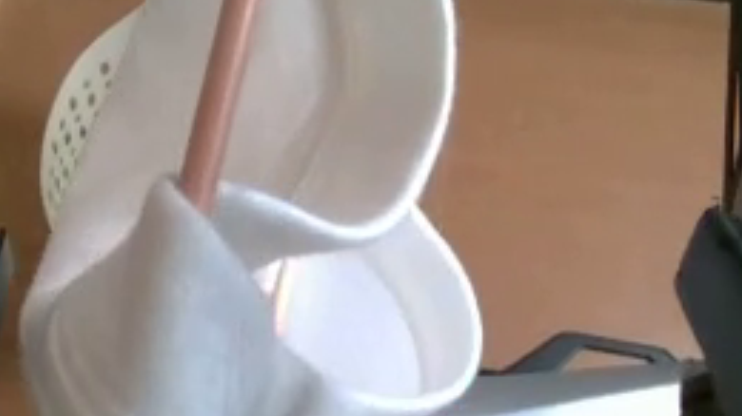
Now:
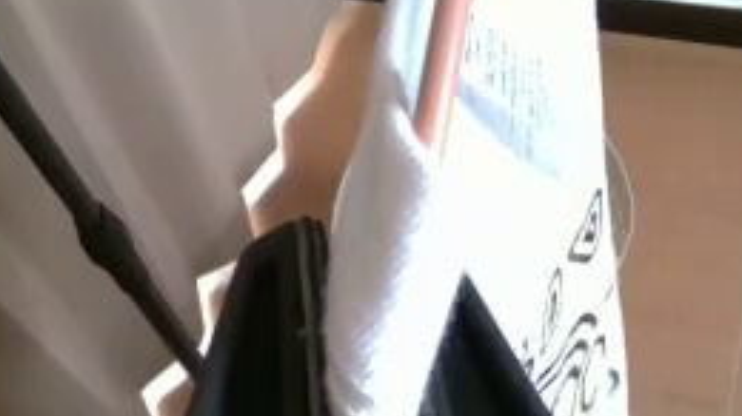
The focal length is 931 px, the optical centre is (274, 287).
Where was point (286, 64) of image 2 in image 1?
out of view
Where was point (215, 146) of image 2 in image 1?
out of view
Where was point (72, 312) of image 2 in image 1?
out of view
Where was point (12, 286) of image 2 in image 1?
out of view
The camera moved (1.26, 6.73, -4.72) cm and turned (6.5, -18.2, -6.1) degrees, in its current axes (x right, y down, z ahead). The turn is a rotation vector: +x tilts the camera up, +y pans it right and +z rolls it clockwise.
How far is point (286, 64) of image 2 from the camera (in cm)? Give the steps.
Match in image 1: out of view, so can't triangulate
Depth by eye ≈ 154.7 cm
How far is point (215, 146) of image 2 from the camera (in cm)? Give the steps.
Match in image 1: out of view, so can't triangulate
Depth by eye ≈ 135.4 cm
